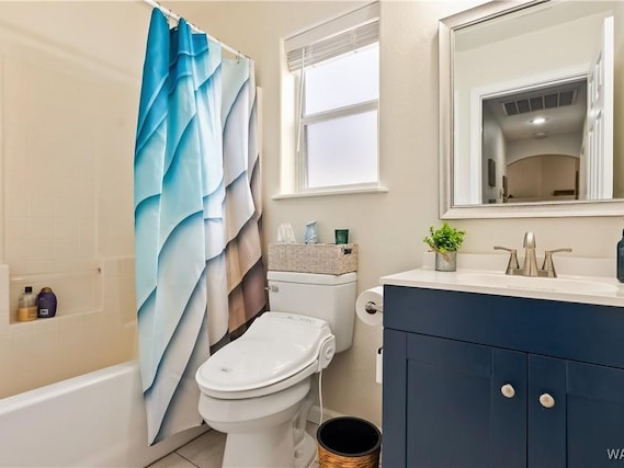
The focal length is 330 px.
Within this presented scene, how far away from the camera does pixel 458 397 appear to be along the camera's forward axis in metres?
0.94

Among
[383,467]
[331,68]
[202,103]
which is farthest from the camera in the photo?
[331,68]

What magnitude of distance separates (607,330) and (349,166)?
128 centimetres

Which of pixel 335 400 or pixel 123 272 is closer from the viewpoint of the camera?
pixel 335 400

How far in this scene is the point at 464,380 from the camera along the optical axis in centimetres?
94

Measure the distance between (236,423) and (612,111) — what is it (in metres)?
1.63

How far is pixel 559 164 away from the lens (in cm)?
118

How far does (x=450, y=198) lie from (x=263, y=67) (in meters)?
1.32

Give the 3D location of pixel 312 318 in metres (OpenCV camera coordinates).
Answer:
(0.00, 0.38, 1.50)

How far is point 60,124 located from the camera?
1884 mm

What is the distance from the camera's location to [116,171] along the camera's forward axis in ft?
6.86

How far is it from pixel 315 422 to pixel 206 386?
2.87 ft

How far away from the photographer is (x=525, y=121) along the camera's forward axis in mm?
1252

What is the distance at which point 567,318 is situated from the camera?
2.65 ft

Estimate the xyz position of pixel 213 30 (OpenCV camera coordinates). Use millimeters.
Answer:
(-651, -1350, 2230)

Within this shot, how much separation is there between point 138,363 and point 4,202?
3.59 feet

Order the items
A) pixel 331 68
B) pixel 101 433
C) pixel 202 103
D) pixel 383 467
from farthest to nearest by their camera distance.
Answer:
pixel 331 68 → pixel 202 103 → pixel 101 433 → pixel 383 467

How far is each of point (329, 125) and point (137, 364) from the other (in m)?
1.49

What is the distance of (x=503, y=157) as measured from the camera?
1.29m

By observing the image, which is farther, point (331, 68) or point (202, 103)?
point (331, 68)

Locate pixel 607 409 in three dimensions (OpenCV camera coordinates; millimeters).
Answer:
(684, 407, 763)

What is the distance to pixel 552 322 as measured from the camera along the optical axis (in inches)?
32.5

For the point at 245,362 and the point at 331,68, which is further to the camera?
the point at 331,68
